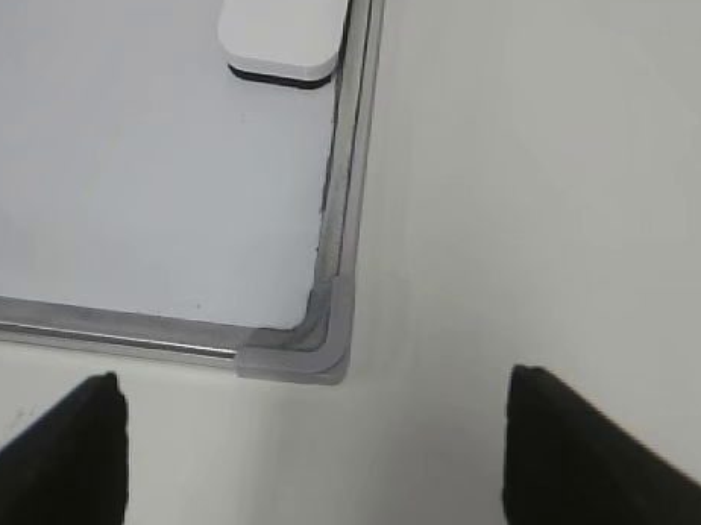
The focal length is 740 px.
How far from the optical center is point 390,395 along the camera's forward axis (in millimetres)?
317

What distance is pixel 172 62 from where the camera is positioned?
1.253 ft

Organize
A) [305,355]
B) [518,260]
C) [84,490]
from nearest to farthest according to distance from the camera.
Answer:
[84,490] < [305,355] < [518,260]

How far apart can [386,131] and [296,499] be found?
0.183 metres

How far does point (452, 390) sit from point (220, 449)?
0.331 ft

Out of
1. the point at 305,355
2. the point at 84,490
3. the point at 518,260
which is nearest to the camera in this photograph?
the point at 84,490

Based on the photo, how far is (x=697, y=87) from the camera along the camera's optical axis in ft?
1.295

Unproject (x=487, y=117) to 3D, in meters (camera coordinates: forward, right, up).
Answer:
(0.381, 0.069, 0.073)

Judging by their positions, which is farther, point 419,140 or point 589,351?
point 419,140

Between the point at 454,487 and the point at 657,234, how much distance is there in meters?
0.155

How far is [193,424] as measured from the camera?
31.0 centimetres

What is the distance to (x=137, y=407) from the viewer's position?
12.29 inches

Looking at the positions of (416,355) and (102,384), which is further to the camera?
(416,355)

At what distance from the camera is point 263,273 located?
1.079ft

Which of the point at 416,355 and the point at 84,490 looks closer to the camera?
the point at 84,490

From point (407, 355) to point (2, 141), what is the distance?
22.0cm

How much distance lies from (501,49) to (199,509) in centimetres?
27.5

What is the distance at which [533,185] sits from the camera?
365 millimetres

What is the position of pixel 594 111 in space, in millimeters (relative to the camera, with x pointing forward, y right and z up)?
(386, 124, 77)

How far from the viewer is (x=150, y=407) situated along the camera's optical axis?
31.2cm

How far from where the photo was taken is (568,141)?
377mm

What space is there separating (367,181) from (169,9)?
14.7 centimetres

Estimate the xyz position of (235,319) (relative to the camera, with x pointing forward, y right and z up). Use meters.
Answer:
(0.320, -0.050, -0.025)
